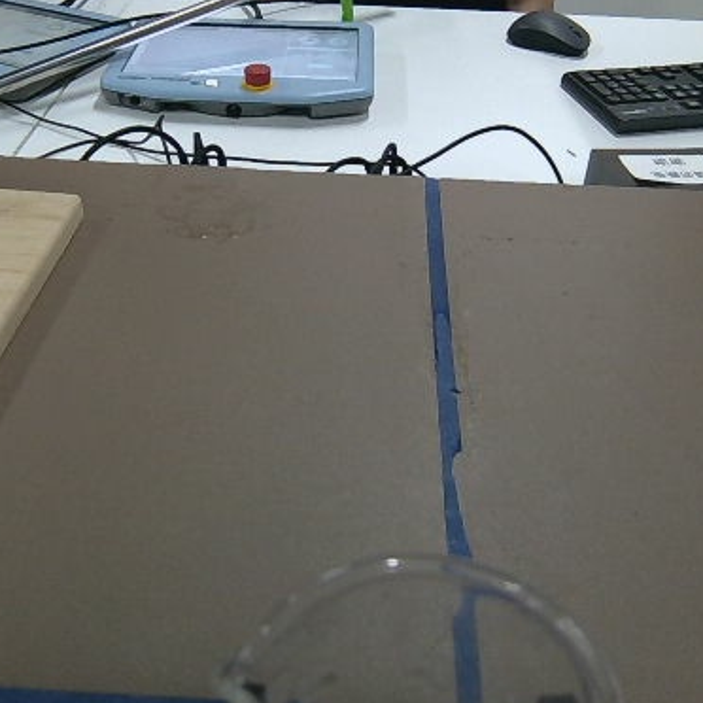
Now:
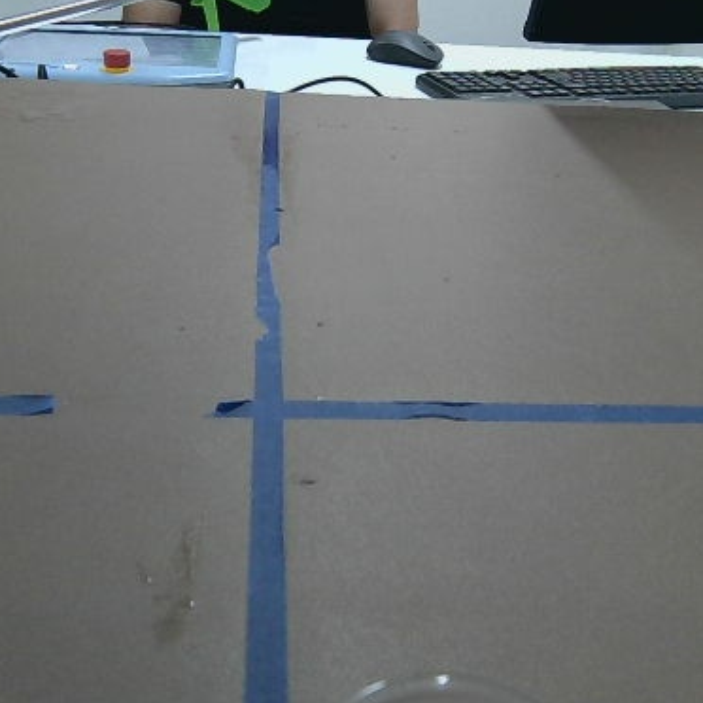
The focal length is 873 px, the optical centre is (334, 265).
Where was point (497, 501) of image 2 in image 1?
out of view
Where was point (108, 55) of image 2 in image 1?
[249, 72]
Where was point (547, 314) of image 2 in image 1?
out of view
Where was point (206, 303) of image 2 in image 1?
[399, 550]
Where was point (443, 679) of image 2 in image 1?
out of view
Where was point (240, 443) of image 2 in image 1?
out of view
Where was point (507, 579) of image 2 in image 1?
out of view
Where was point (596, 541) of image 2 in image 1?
out of view
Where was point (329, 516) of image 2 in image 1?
out of view
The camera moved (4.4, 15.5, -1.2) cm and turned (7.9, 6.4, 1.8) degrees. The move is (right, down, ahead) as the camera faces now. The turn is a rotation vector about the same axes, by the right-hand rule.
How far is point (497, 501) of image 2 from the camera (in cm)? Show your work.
In image 1: out of view, so can't triangulate
Depth ≈ 26.7 cm
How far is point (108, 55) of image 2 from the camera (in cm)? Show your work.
In image 1: (249, 72)
Lens distortion: small
Without the rotation = (249, 72) rotated by (-7.9, -6.4, -1.8) degrees = (148, 197)
Disparity in y = 197 - 55 = 142 px
Pixels from centre = 197 - 265 = -68 px
Depth = (focal length × move down - pixels from centre × move ahead) / disparity = (873 × 15.5 - (-68) × (-1.2)) / 142 = (13531.5 - 81.6) / 142 = 13449.9 / 142 = 94.7 cm
